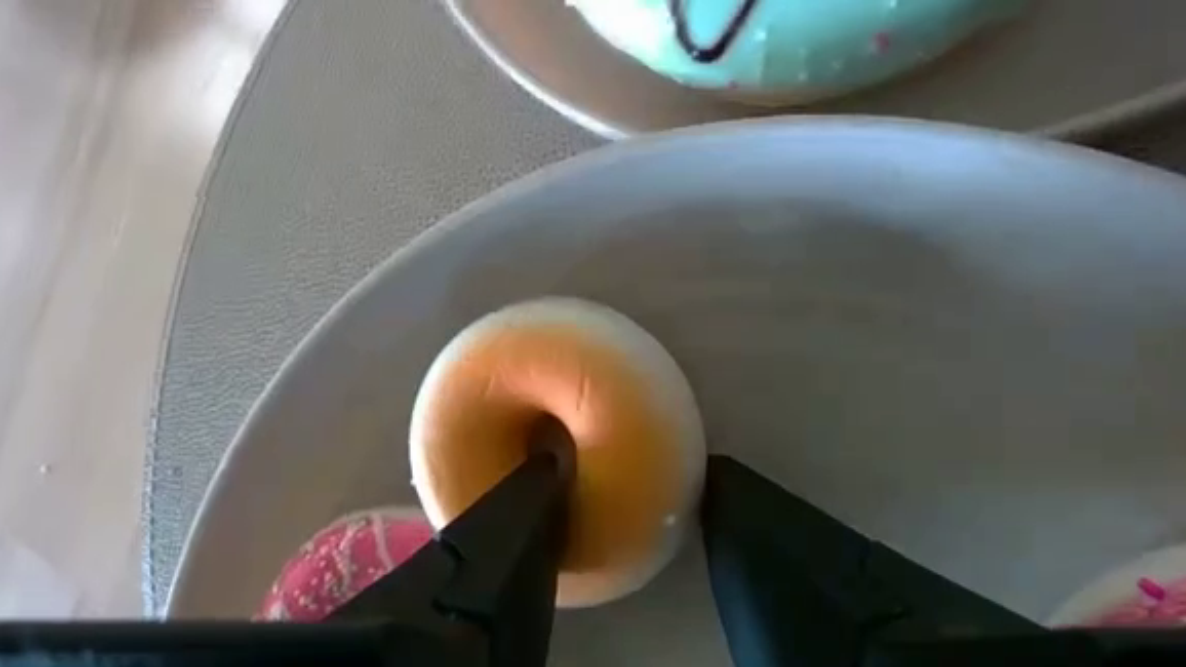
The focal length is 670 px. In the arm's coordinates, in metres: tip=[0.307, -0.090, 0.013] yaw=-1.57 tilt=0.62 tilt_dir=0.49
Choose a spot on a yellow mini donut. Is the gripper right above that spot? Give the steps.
Yellow mini donut: pixel (618, 390)
Spot straight below the gripper: (642, 491)
Gap right in the picture ≈ 0.001 m
Gap up in the picture ≈ 0.014 m
Picture right, in the arm's axes = (cos(yaw), sin(yaw)) = (cos(-1.57), sin(-1.57)) = (0.001, -1.000)
Picture up, in the arm's axes = (-sin(yaw), cos(yaw)) = (1.000, 0.001)
Move = gap right × picture right + gap up × picture up = 0.001 × (0.001, -1.000) + 0.014 × (1.000, 0.001) = (0.014, -0.001) m
New position = tip + move = (0.307, -0.090) + (0.014, -0.001) = (0.321, -0.091) m
Length of the move = √(0.014² + (-0.001)²) = 0.014 m
Lined up (within 0.02 m)? 0.014 < 0.02, so yes
